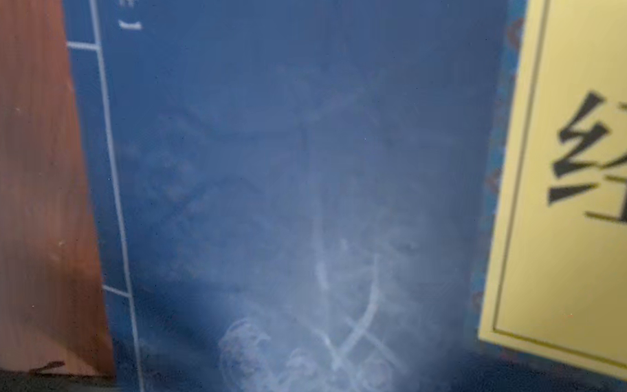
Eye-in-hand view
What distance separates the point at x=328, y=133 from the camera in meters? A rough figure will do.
0.08m
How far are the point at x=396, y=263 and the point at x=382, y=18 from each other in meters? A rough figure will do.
0.04m
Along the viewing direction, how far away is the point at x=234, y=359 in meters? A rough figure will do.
0.11m
